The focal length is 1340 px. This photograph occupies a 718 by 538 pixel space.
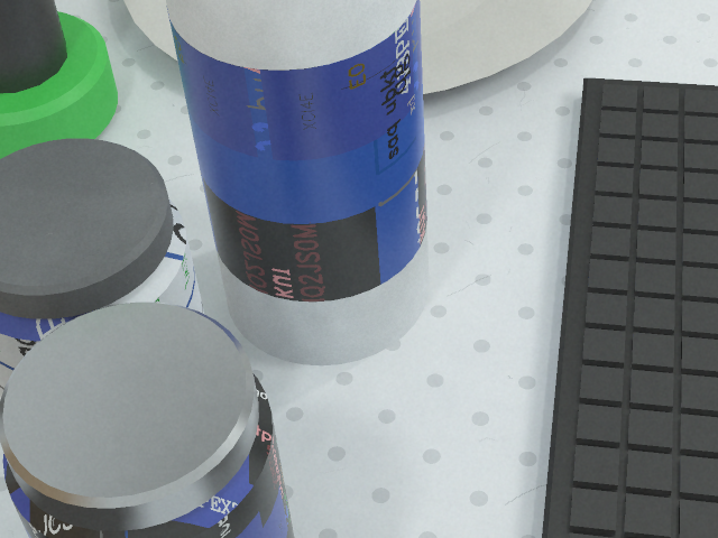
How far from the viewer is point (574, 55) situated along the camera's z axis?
67.9cm

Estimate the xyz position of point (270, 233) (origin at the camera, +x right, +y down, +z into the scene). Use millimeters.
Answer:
(-33, -13, 499)

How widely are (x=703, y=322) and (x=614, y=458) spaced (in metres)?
0.077

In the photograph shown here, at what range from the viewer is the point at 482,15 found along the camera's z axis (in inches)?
27.36

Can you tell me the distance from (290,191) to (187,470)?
15.5cm

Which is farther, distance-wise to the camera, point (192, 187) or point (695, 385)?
point (192, 187)

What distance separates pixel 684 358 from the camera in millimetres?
523

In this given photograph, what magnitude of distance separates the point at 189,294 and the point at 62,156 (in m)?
0.061

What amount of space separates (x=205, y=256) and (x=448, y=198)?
0.371 ft

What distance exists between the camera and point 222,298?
0.581 m

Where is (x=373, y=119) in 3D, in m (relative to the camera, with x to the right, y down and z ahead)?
(0.005, -0.052, 0.466)

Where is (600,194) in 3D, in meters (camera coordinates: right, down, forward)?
(0.106, -0.033, 0.589)

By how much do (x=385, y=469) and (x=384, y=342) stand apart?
59mm

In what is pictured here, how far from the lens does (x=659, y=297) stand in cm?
54.8

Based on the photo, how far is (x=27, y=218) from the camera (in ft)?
1.388

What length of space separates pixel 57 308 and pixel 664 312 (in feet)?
0.823

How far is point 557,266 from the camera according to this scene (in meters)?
0.582

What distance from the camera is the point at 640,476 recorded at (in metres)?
0.487

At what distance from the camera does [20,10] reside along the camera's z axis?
603 mm
